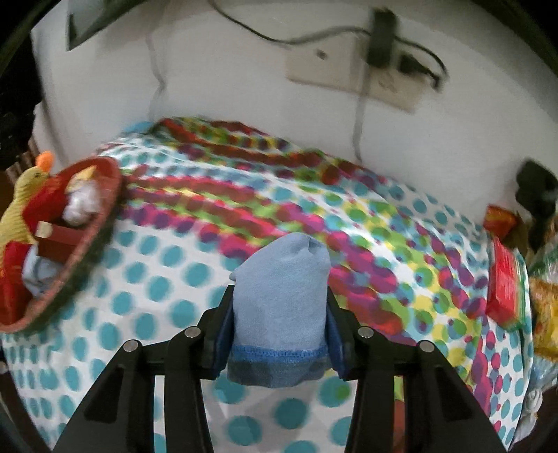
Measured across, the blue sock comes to 4.3 cm.
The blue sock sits 8.8 cm from the camera.
